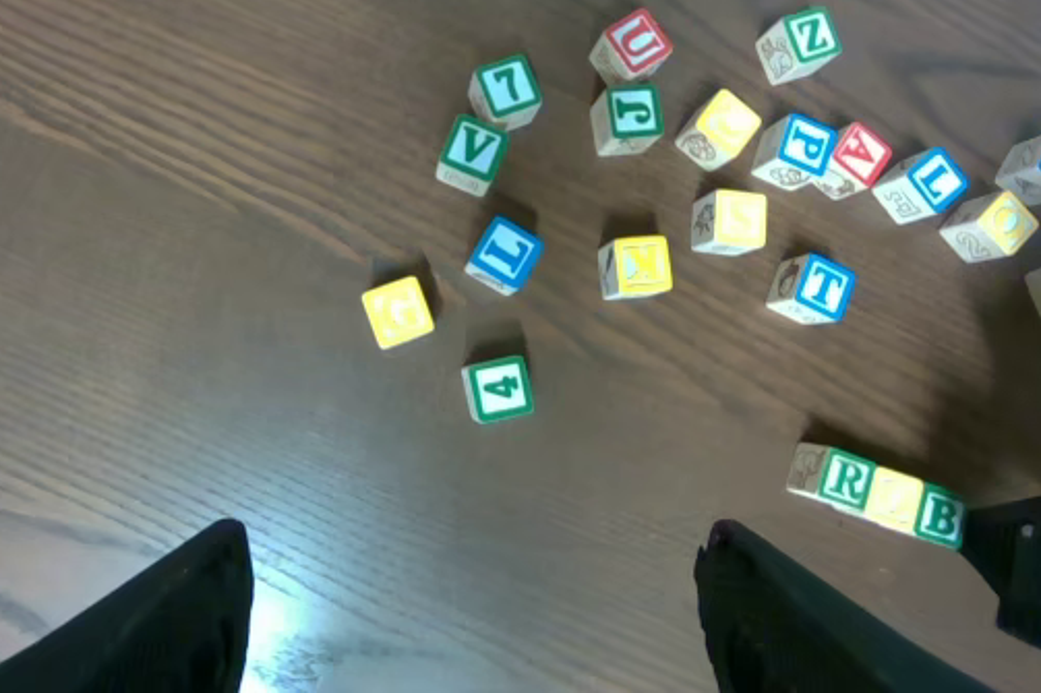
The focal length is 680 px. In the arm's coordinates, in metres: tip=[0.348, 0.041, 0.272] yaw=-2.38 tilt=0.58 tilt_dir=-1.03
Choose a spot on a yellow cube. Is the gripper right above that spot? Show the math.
Yellow cube: at (394, 300)
Spot straight below the gripper: (398, 435)
Error right in the image ~ -0.004 m
Error up in the image ~ 0.070 m
Image right, in the arm's axes = (cos(yaw), sin(yaw)) = (cos(-2.38), sin(-2.38)) = (-0.724, -0.690)
Image up, in the arm's axes = (-sin(yaw), cos(yaw)) = (0.690, -0.724)
Move = error right * image right + error up * image up = -0.004 * (-0.724, -0.690) + 0.070 * (0.690, -0.724) = (0.051, -0.048) m
New position = tip + move = (0.348, 0.041) + (0.051, -0.048) = (0.399, -0.007) m
Distance to move = sqrt(0.051**2 + (-0.048)**2) = 0.070 m
Lined up (within 0.02 m)? 0.070 >= 0.02, so no
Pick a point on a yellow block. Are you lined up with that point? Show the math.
Yellow block: at (729, 123)
Spot straight below the gripper: (398, 435)
Error right in the image ~ 0.182 m
Error up in the image ~ 0.176 m
Image right, in the arm's axes = (cos(yaw), sin(yaw)) = (cos(-2.38), sin(-2.38)) = (-0.724, -0.690)
Image up, in the arm's axes = (-sin(yaw), cos(yaw)) = (0.690, -0.724)
Move = error right * image right + error up * image up = 0.182 * (-0.724, -0.690) + 0.176 * (0.690, -0.724) = (-0.010, -0.253) m
New position = tip + move = (0.348, 0.041) + (-0.010, -0.253) = (0.338, -0.212) m
Distance to move = sqrt((-0.010)**2 + (-0.253)**2) = 0.253 m
Lined up (within 0.02 m)? 0.253 >= 0.02, so no
